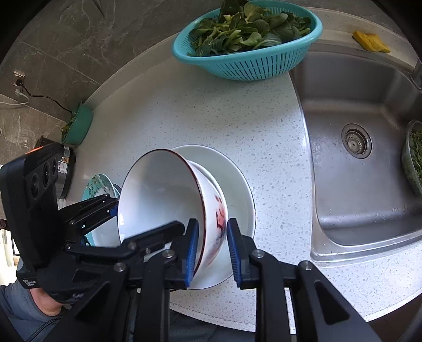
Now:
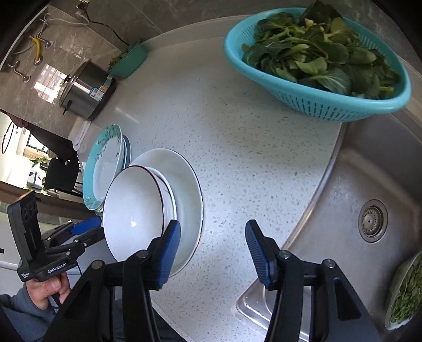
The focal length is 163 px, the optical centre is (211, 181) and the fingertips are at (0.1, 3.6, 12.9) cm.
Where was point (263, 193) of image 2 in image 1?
[268, 147]
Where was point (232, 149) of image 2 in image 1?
[222, 132]
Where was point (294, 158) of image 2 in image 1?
[273, 111]
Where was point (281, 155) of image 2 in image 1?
[262, 114]
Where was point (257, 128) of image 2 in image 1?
[231, 108]
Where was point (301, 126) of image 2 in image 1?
[262, 90]
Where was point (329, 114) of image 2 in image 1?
[278, 67]
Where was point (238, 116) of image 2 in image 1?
[210, 109]
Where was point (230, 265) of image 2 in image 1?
[284, 221]
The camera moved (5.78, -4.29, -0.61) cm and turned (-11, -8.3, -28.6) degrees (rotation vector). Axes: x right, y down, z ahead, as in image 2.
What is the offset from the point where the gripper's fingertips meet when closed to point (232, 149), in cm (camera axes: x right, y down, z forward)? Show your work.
In image 1: (222, 132)
Lens distortion: small
Corrected for the turn = (222, 132) rotated by (11, 8.3, 28.6) degrees = (280, 113)
Disparity in x = 280 - 232 = 48 px
Pixels from centre = 280 - 211 = 69 px
Depth = (focal length * move right - pixels from centre * move ahead) / disparity = (163 * 5.78 - 69 * (-0.61)) / 48 = (942.14 - (-42.09)) / 48 = 984.23 / 48 = 20.5 cm
Right of the camera = (x - centre x) * depth / focal length = (232 - 211) * 20.5 / 163 = 2.6 cm
Down from the camera = (y - centre y) * depth / focal length = (149 - 181) * 20.5 / 163 = -4.0 cm
From the fingertips = (right, down, depth) - fingertips = (2.6, -4.0, 20.5) - (0.1, 3.6, 12.9) = (2.5, -7.6, 7.6) cm
Would the fingertips close on that exact spot? no
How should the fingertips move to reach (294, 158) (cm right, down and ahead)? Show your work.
In image 1: (273, 111)
Lens distortion: too large to triangulate
Estimated depth: about 16.8 cm
Right of the camera: about 9.5 cm
Down from the camera: about -2.6 cm
From the fingertips = (right, down, depth) - fingertips = (9.5, -2.6, 16.8) - (0.1, 3.6, 12.9) = (9.4, -6.2, 3.9) cm
Would the fingertips close on that exact spot? no
